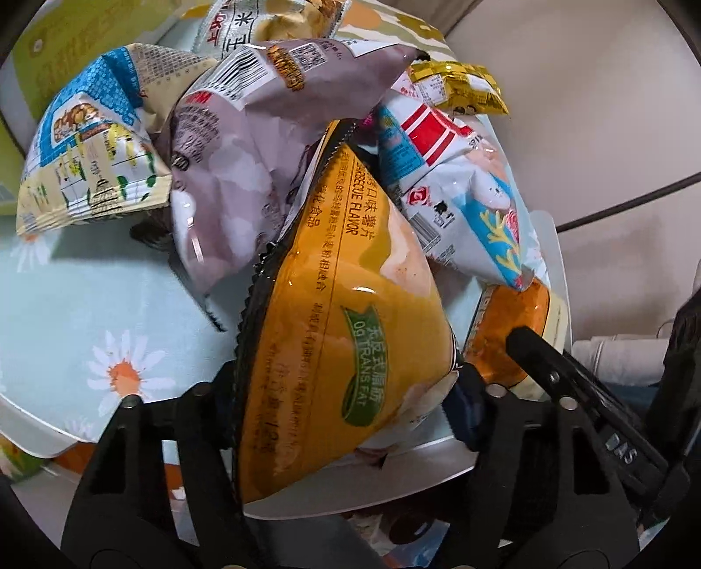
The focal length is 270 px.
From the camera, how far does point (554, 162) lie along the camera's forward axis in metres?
0.56

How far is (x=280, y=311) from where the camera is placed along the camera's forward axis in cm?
6.1

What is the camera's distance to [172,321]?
0.11m

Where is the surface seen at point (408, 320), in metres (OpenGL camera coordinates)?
(0.016, -0.014, -0.069)

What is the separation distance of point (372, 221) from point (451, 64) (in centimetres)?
22.8

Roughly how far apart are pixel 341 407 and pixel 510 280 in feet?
0.28

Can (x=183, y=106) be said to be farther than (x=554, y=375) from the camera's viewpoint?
No

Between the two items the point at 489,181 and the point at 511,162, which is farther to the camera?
the point at 511,162

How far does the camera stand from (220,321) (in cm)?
12.1

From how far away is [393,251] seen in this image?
7.3 centimetres

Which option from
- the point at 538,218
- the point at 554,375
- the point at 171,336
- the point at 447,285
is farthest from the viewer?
the point at 538,218

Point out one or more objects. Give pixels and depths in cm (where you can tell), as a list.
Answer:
- mauve bag (246, 144)
- blue-and-cream packet (82, 148)
- yellow-orange chip bag (333, 333): 6.2 cm

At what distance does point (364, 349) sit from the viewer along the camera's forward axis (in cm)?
6.3

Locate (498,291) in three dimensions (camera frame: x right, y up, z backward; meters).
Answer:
(0.108, -0.018, -0.175)

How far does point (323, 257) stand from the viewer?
0.07m

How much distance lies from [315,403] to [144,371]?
101mm

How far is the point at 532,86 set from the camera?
0.57 metres

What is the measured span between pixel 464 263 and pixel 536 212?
19.1cm
